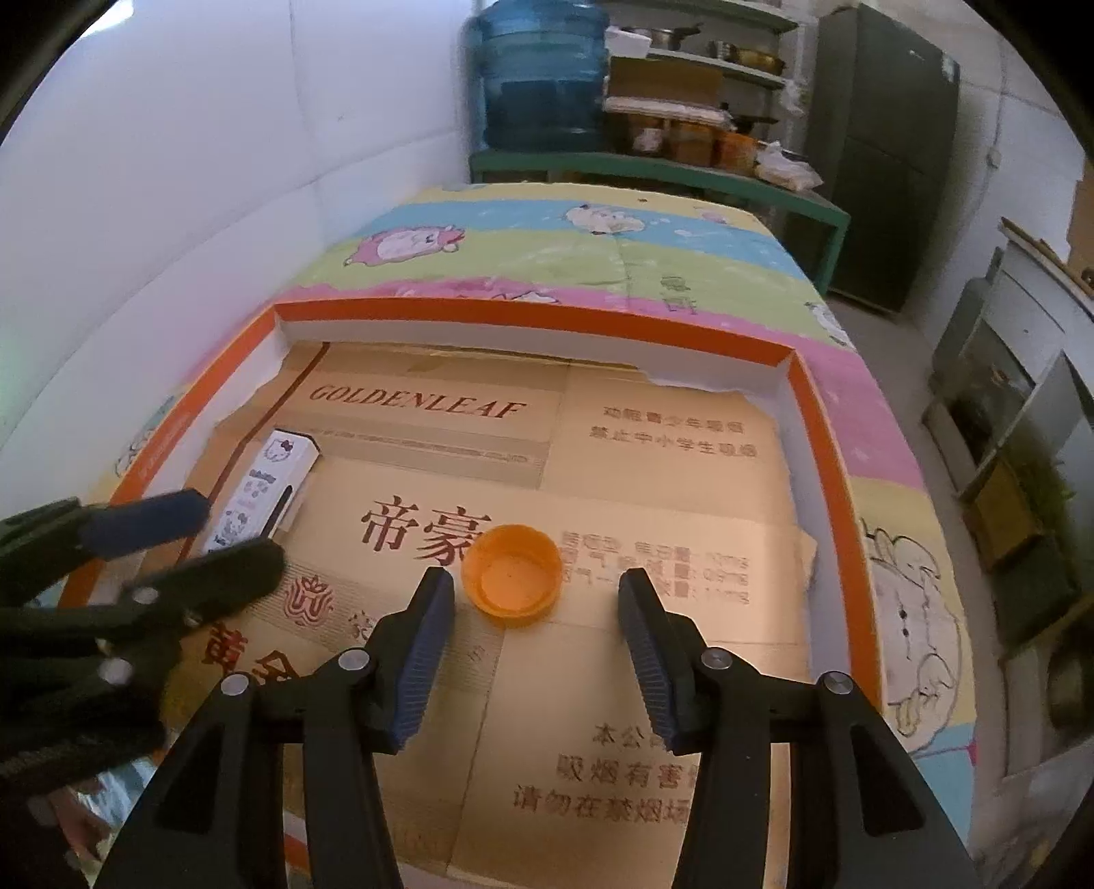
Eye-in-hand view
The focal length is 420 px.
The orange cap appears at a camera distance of 13.0 cm.
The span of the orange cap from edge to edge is 3.1 cm.
